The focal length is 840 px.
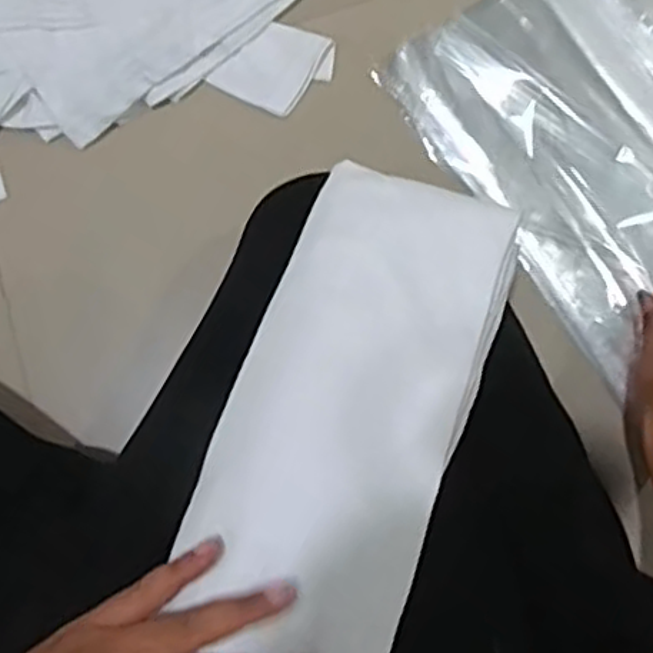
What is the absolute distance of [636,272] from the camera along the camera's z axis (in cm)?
66.8

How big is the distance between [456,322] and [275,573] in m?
0.16

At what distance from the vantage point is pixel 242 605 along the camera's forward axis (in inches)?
16.48

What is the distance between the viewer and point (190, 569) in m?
0.42

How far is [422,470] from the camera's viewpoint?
450mm

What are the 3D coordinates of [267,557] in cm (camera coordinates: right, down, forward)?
(-3.0, 11.3, 43.6)

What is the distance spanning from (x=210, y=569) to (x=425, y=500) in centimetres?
11.3

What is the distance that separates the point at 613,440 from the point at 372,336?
0.28 m

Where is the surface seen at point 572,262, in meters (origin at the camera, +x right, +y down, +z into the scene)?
(0.194, -0.053, 0.673)

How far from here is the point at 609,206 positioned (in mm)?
673

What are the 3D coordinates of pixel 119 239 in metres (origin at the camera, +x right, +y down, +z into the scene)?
(-0.184, -0.079, 0.732)

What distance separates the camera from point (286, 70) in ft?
2.23

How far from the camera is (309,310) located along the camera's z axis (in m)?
0.49

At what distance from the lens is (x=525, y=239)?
2.206 feet

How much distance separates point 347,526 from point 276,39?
1.392 feet

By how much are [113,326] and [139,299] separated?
3.3cm

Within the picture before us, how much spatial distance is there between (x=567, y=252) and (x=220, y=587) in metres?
0.39

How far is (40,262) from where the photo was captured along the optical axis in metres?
0.70
